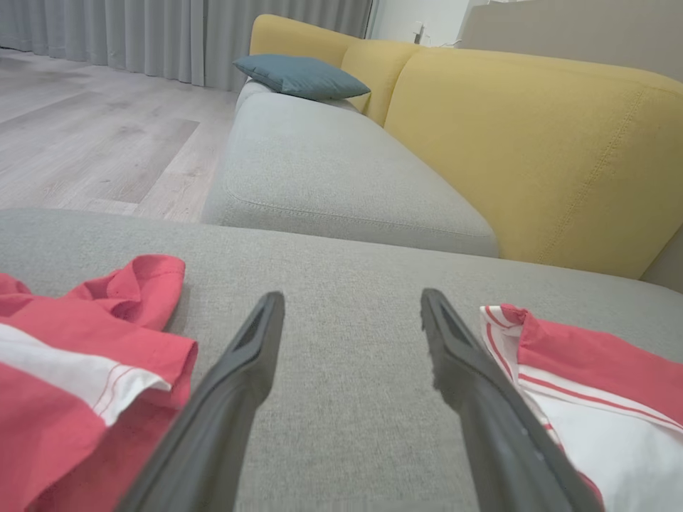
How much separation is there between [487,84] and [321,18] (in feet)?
9.843

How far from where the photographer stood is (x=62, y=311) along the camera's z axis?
0.585ft

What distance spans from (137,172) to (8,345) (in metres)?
1.406

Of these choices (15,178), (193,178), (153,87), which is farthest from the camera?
(153,87)

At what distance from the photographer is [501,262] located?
47.2 cm

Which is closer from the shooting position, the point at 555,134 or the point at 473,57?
the point at 555,134

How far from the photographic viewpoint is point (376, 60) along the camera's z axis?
1.789m

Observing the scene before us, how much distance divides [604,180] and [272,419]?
65.9cm

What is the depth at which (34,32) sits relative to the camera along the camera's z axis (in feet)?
9.497

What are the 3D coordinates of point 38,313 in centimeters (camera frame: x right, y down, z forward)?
(-15.2, 2.9, 17.1)

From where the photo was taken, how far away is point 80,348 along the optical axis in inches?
6.35

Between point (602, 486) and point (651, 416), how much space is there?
8.7 cm

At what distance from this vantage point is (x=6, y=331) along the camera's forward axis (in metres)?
0.154

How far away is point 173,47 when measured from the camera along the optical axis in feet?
10.275

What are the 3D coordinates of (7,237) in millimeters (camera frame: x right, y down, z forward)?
(-289, -16, 296)

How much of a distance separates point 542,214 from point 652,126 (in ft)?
0.695

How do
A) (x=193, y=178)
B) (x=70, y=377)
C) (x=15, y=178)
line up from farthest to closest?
1. (x=193, y=178)
2. (x=15, y=178)
3. (x=70, y=377)

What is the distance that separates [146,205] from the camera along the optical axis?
1.142m

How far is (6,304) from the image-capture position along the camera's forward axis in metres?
0.189

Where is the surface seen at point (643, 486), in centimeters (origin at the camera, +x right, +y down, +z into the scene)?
(17.2, 13.1, 17.8)

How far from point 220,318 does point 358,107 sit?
186.9cm

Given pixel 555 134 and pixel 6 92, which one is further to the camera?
pixel 6 92

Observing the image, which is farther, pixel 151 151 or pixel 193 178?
pixel 151 151
